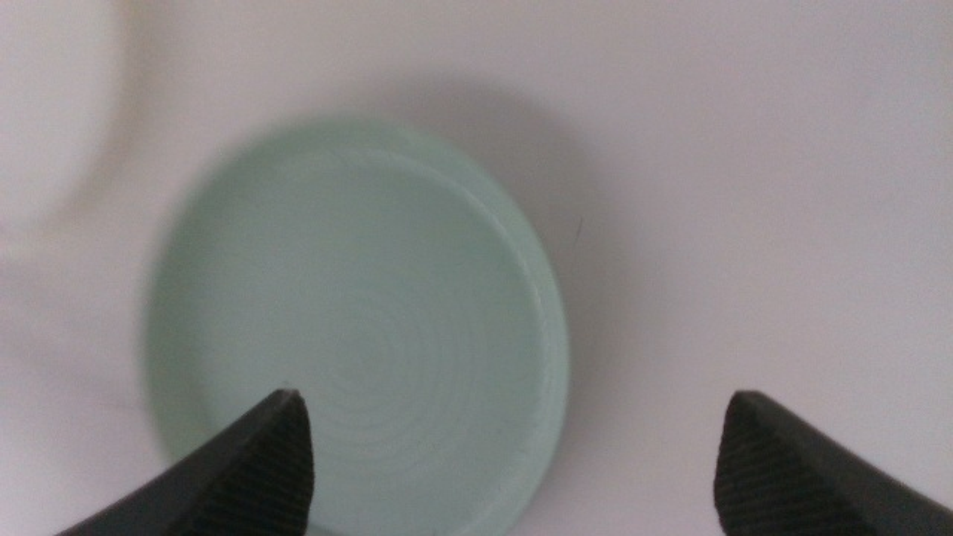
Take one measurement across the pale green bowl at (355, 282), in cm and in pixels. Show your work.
Real size ~ 17.9 cm
Edge pixels: (148, 327), (565, 327)
Size in pixels = 565 - 148 = 417 px
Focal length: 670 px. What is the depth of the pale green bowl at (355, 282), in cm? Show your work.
Distance = focal length * real size / size in pixels = 670 * 17.9 / 417 = 28.8 cm
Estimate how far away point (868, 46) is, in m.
0.234
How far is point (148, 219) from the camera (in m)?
0.304
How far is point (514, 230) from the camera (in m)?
0.255
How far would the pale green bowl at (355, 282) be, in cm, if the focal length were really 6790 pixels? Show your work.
Distance = focal length * real size / size in pixels = 6790 * 17.9 / 417 = 291.5 cm
